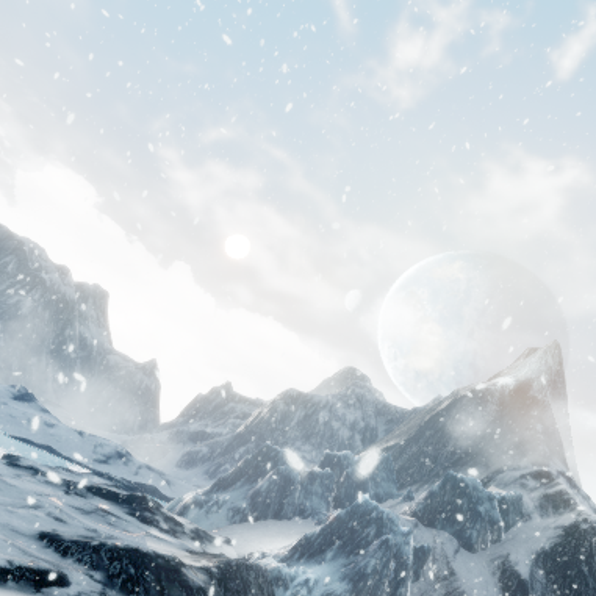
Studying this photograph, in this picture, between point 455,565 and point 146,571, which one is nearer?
point 146,571

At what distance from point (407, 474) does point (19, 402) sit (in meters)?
43.7

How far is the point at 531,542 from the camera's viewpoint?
31894mm

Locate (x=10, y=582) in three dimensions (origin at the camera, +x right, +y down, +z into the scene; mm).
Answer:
(-6213, 6338, 12574)

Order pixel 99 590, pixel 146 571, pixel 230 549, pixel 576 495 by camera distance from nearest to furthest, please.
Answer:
pixel 99 590, pixel 146 571, pixel 230 549, pixel 576 495

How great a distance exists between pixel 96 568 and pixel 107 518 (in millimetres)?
9855

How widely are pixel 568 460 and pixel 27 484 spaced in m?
51.7

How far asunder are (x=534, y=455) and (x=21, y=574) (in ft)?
142

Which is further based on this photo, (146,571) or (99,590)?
(146,571)

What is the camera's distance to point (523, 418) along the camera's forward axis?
50.9 m

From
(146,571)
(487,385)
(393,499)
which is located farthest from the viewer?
(487,385)

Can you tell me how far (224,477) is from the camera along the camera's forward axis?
4194 centimetres

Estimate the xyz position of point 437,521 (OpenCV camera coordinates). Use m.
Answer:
(9.71, 15.16, 33.48)

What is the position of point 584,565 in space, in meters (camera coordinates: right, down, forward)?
(17.72, 16.46, 29.14)

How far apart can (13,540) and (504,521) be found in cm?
3061

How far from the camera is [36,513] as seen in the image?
19.5m

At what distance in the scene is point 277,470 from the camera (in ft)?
135

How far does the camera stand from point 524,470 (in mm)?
42370

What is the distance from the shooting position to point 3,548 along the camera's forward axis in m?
14.5

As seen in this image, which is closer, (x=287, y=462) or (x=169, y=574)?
(x=169, y=574)

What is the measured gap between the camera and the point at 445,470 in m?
47.8

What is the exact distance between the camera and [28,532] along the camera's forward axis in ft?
56.2

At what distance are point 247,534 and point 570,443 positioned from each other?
131 ft
